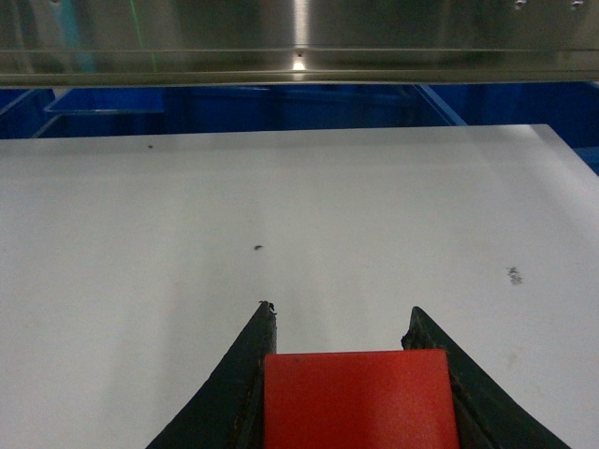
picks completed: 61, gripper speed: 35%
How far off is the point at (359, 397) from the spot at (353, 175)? 35.7 centimeters
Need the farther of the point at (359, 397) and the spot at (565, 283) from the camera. The spot at (565, 283)
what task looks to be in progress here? Seems to be handling a red block-like object with the gripper over the table.
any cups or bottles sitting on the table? No, none in view.
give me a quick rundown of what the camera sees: A mostly bare white tabletop with a few small dark marks on it. Black gripper fingers and a red block-like shape are at the bottom edge. A shiny metal surface runs across the top, with something blue behind the table.
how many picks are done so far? 61 picks
